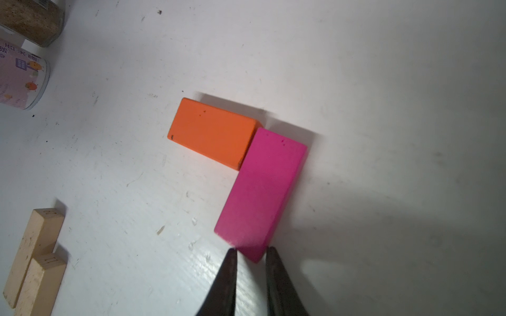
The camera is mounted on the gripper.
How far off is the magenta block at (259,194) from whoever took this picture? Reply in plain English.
I'd say 92 millimetres.

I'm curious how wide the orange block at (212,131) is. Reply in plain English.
29 millimetres

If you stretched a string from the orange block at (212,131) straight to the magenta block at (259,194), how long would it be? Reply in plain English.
The distance is about 46 millimetres.

